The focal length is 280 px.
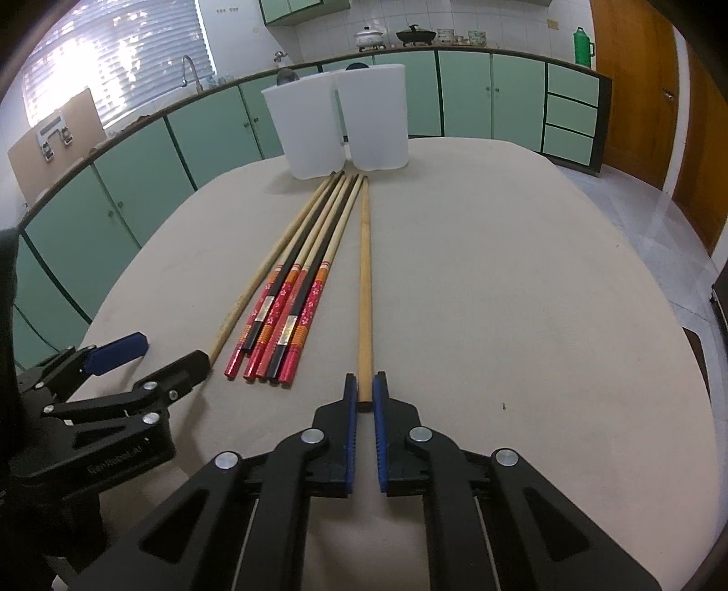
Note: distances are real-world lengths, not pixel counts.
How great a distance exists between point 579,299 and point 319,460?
167 mm

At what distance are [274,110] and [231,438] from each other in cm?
29.4

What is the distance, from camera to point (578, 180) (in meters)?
1.235

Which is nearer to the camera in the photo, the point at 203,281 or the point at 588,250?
the point at 588,250

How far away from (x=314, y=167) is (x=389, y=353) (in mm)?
247

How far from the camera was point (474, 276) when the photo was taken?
16.1 centimetres

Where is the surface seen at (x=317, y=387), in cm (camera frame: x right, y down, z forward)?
(-2.3, 3.8, 13.1)

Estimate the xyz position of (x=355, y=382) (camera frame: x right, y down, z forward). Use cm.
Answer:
(-0.4, 3.1, 11.6)

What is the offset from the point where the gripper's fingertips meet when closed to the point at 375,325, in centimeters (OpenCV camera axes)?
(0.5, -2.8, 2.0)

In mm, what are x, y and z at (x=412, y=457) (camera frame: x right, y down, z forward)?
(14, 42, 71)

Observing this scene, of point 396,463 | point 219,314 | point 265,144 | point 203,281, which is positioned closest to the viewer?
point 396,463

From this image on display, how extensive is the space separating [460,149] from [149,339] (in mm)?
400

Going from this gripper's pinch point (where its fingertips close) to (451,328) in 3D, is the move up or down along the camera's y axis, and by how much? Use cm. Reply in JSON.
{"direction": "up", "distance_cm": 2.6}

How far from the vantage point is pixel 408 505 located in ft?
0.292

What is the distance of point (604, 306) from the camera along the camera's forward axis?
0.420 ft

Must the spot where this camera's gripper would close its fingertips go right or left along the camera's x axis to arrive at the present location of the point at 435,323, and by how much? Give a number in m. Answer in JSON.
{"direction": "right", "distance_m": 0.037}

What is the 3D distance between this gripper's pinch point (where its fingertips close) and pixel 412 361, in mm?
25

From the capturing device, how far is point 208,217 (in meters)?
0.295

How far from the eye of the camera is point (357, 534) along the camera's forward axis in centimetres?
8.4

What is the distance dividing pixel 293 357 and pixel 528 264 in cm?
15.6

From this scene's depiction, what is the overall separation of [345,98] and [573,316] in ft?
0.883

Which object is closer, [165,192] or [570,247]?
[570,247]

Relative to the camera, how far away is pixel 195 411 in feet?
0.425

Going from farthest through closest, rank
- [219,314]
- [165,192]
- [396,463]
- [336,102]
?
[165,192]
[336,102]
[219,314]
[396,463]

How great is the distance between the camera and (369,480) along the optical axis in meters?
0.099

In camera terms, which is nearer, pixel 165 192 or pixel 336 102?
pixel 336 102

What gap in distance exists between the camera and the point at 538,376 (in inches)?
4.46
